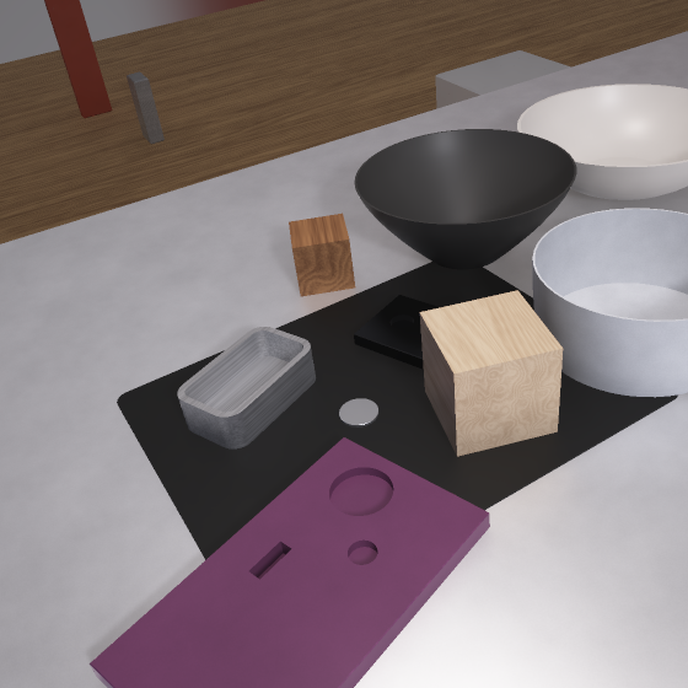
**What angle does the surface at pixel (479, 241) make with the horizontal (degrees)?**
55

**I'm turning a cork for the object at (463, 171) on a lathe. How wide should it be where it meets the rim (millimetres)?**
164

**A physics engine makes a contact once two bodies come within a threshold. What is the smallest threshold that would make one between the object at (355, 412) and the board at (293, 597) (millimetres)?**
20

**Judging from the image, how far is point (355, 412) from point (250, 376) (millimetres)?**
83

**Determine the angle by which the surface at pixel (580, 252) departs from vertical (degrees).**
5

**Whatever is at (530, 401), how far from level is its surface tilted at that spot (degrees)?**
90

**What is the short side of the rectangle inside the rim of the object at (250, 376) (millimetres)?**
42

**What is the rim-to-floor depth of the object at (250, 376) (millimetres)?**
22

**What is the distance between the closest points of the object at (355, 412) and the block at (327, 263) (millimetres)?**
136

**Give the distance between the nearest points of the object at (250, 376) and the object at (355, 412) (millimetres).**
32

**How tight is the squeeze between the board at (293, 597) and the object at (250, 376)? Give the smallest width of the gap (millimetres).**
54

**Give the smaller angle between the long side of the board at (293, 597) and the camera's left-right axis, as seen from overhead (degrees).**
49

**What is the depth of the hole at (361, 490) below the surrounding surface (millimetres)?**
6

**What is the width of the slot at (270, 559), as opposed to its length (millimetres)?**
8

